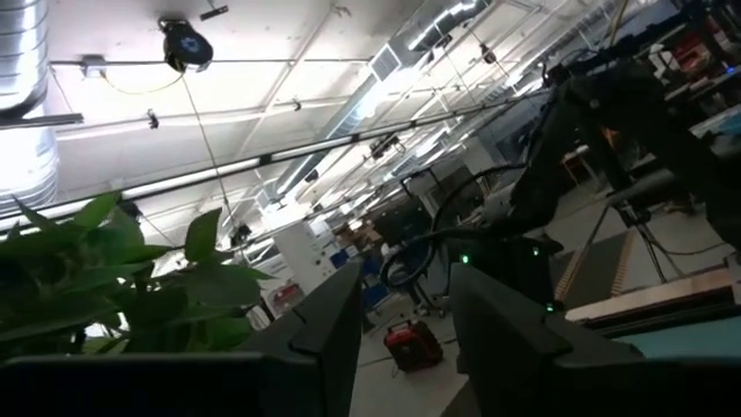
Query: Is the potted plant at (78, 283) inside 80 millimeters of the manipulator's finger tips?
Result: no
